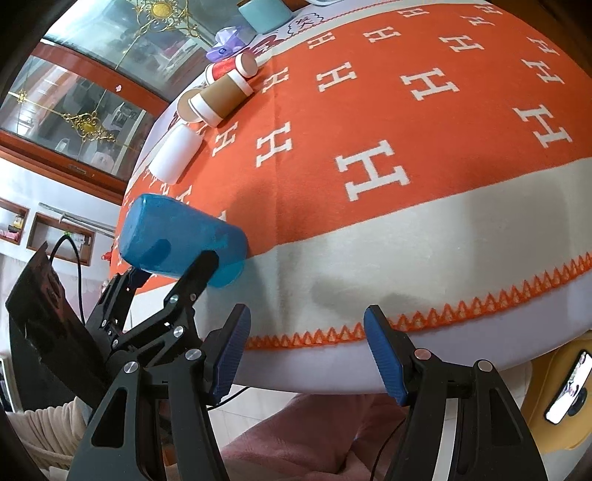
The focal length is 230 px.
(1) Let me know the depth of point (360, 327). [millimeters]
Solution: 138 millimeters
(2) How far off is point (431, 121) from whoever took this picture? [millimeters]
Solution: 139 millimeters
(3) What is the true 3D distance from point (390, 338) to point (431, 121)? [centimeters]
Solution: 16.6 centimeters
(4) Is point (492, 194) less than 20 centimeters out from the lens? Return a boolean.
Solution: True
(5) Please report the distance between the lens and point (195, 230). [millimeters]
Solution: 156 millimeters
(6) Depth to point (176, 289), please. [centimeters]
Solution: 13.5 centimeters
